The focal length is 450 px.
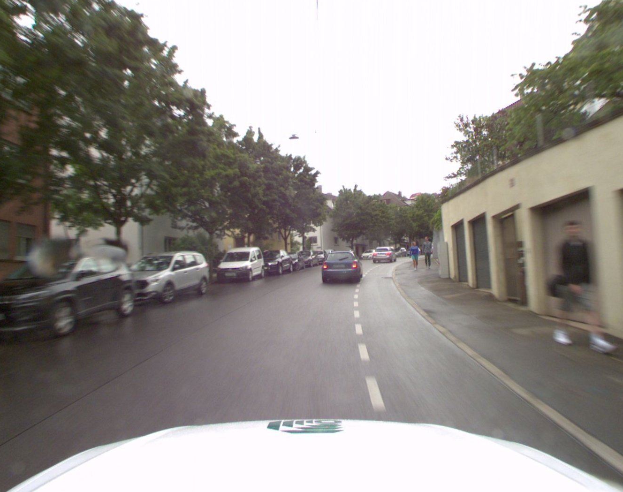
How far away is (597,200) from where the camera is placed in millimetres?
7338

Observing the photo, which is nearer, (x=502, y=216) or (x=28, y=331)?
(x=28, y=331)

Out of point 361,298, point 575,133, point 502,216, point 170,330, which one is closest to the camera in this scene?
point 575,133

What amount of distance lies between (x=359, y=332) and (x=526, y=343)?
2.81m

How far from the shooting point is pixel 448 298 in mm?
12878

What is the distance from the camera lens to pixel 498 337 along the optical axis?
7422 mm

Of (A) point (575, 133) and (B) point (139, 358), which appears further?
(A) point (575, 133)

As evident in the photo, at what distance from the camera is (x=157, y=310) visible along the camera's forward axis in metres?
12.3

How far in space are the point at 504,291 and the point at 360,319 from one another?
483cm

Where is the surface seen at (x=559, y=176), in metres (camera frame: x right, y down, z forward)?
(4.51, -1.26, 8.48)

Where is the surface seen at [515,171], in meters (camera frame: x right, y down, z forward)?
(4.57, -1.65, 10.44)

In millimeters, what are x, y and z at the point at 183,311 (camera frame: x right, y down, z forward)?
(-3411, 1692, 11847)

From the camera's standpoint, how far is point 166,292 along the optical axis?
14.5m

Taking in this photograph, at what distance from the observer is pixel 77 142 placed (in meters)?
13.9

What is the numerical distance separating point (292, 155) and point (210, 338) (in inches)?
1399

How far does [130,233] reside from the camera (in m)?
25.2

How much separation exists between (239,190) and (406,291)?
15.1 metres

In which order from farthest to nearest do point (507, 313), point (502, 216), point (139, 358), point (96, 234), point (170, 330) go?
point (96, 234)
point (502, 216)
point (507, 313)
point (170, 330)
point (139, 358)

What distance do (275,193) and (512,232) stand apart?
22.0 metres

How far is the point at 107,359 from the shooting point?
258 inches

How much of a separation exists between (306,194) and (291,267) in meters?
11.3

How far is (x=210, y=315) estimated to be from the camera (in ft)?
34.1

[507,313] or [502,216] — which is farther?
[502,216]
